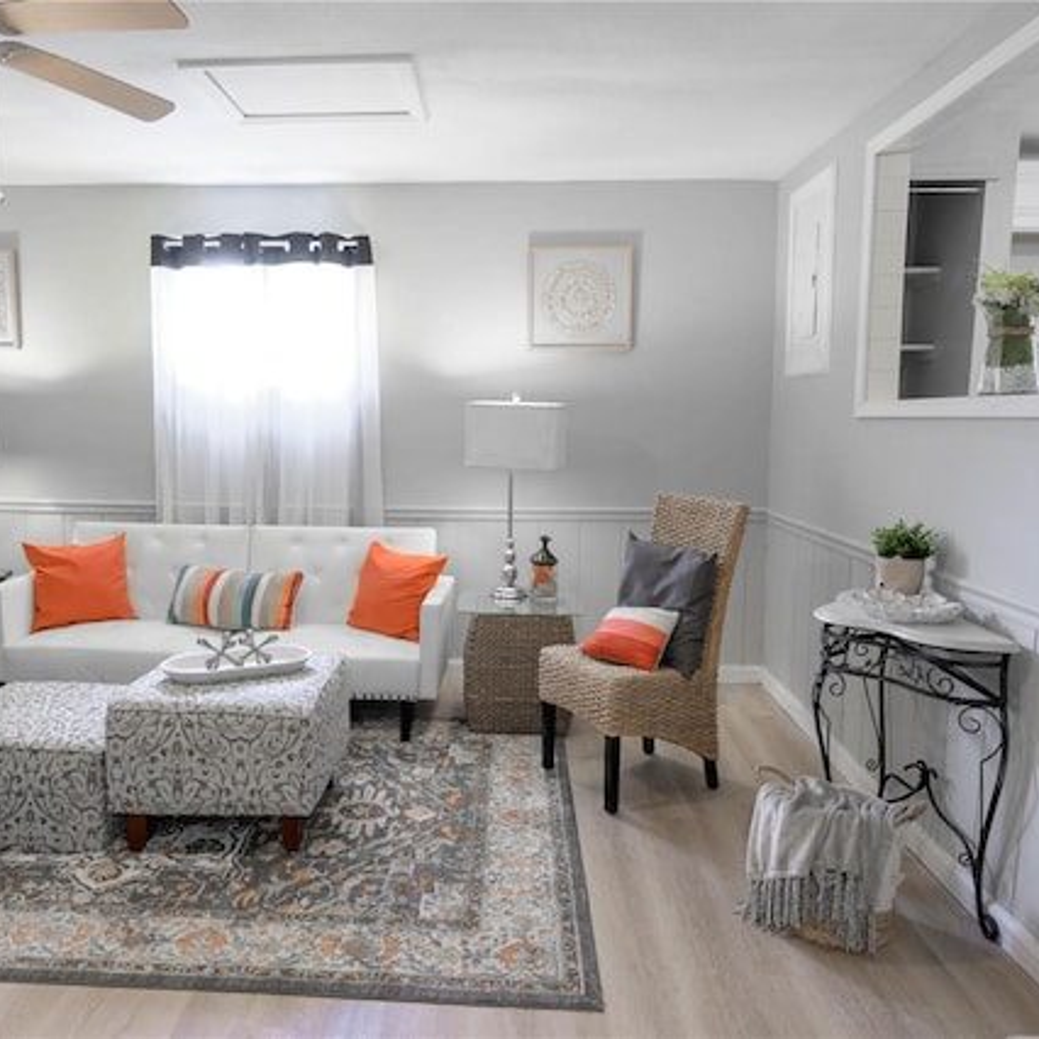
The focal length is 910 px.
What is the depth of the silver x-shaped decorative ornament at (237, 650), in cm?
302.4
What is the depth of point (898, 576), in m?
2.631
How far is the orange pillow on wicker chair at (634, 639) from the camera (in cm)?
320.7
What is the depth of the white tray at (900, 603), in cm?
250.3
